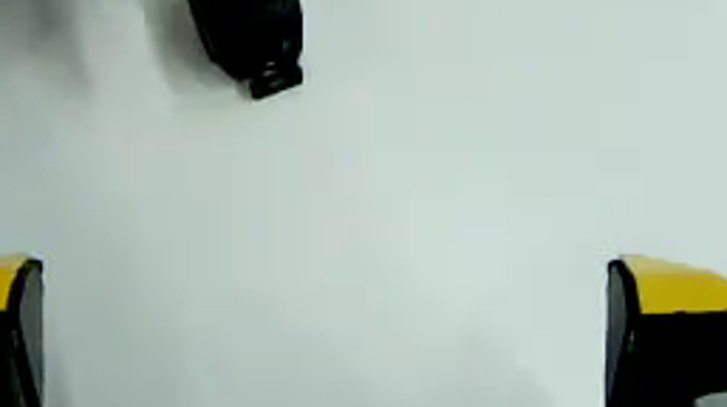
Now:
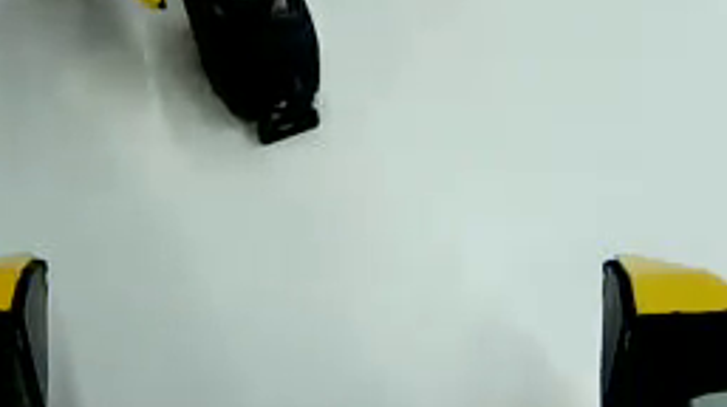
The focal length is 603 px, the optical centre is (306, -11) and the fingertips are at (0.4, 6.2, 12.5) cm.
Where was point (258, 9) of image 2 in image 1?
out of view
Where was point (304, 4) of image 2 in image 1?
out of view
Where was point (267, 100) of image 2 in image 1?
[258, 62]
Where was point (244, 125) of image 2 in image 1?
[238, 84]
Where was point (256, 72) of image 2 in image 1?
[245, 43]
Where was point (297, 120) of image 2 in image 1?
[286, 76]
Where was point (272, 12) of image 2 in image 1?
out of view
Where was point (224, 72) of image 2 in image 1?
[219, 36]
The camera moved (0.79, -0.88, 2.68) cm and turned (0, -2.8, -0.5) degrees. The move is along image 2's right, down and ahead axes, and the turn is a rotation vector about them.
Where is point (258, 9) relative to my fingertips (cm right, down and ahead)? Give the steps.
Match in image 1: out of view, so can't triangulate
Depth ≈ 20.9 cm
Right of the camera = (x - centre x) · depth / focal length = (258 - 306) · 20.9 / 603 = -1.7 cm
Down from the camera = (y - centre y) · depth / focal length = (9 - (-11)) · 20.9 / 603 = 0.7 cm
Offset = (right, down, depth) - fingertips = (-1.7, 0.7, 20.9) - (0.4, 6.2, 12.5) = (-2.1, -5.5, 8.4) cm
Between the fingers? no
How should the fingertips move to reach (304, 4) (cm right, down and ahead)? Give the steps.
Match in image 1: out of view, so can't triangulate
Depth ≈ 21.8 cm
Right of the camera = (x - centre x) · depth / focal length = (304 - 306) · 21.8 / 603 = -0.1 cm
Down from the camera = (y - centre y) · depth / focal length = (4 - (-11)) · 21.8 / 603 = 0.5 cm
Offset = (right, down, depth) - fingertips = (-0.1, 0.5, 21.8) - (0.4, 6.2, 12.5) = (-0.5, -5.7, 9.3) cm
Between the fingers? no
